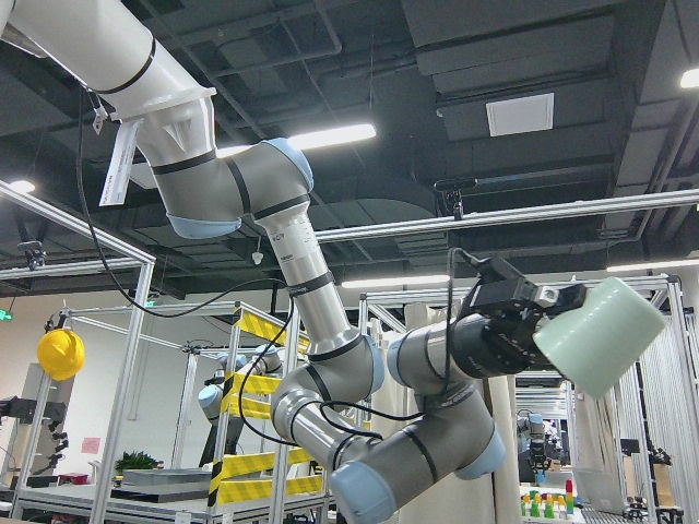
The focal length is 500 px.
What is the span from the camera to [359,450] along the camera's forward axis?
725 millimetres

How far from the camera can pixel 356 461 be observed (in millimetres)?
693

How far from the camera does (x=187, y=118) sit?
31.33 inches

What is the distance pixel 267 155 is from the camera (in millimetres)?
912

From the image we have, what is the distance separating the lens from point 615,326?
48.2 cm

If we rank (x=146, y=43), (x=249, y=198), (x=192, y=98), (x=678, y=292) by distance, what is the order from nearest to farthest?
(x=146, y=43) → (x=192, y=98) → (x=249, y=198) → (x=678, y=292)

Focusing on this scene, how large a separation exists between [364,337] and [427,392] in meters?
0.261

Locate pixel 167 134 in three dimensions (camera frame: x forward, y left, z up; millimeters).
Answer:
(790, 287, 197)

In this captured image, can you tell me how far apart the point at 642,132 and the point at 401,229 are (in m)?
3.137

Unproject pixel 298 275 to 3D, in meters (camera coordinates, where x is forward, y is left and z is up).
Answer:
(0.936, 0.097, -0.028)

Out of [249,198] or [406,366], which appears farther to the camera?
[249,198]

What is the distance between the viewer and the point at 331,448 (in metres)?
0.767

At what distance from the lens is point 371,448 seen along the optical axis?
711mm

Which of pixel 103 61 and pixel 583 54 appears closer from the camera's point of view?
pixel 103 61

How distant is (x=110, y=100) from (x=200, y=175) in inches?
6.61

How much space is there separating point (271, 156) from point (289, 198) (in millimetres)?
82

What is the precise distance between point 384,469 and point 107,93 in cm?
65.8

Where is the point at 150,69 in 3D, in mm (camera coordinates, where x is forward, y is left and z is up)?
(739, 294, 280)

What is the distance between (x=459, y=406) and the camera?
2.359 ft

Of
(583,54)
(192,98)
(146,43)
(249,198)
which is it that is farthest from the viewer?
(583,54)

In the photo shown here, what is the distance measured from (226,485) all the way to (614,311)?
2.104 metres

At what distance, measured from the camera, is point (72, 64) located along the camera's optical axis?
68.2cm

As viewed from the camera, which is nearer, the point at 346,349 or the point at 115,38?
the point at 115,38
